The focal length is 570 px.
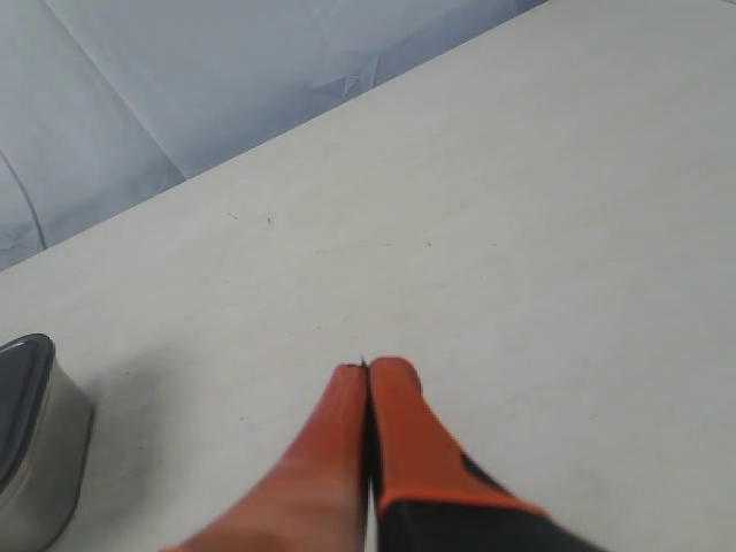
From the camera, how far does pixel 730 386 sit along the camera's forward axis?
0.824 feet

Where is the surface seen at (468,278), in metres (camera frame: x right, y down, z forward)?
(0.065, 0.018, 0.360)

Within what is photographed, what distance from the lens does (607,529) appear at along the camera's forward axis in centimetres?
22.9

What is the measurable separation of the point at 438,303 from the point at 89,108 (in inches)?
18.66

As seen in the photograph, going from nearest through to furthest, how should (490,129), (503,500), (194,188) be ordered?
1. (503,500)
2. (490,129)
3. (194,188)

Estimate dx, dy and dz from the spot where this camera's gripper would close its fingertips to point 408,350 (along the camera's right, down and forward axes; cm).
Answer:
(2.4, 2.5, 21.6)

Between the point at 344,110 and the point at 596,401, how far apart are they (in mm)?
433

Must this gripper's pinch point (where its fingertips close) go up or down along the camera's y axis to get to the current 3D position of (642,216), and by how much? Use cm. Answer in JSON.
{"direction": "up", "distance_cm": 5.4}

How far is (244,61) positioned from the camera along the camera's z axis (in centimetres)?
62.1

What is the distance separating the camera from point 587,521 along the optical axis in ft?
0.77

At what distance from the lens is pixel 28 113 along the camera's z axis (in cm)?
61.1

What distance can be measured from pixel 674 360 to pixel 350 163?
33.0 centimetres

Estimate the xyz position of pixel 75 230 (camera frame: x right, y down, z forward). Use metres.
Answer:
(-0.357, -0.025, 0.702)

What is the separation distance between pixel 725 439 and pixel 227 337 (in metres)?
0.30

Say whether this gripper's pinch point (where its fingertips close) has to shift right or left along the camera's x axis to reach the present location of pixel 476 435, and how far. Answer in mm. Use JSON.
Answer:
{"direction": "right", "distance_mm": 53}

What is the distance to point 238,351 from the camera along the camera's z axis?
39.4cm

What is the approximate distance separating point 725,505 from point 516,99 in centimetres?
36.0

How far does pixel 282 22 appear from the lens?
0.60 m

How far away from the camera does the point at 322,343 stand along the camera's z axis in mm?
368

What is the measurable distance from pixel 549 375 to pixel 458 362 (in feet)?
0.16

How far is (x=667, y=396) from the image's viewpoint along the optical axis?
0.26 meters

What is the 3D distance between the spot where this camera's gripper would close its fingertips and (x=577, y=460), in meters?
0.17

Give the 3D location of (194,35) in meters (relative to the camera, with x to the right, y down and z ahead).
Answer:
(-0.178, -0.225, 0.595)

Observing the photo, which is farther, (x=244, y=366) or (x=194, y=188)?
(x=194, y=188)

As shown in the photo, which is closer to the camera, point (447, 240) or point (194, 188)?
point (447, 240)

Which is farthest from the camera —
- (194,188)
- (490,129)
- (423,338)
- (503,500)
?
(194,188)

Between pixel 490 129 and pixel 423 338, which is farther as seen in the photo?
pixel 490 129
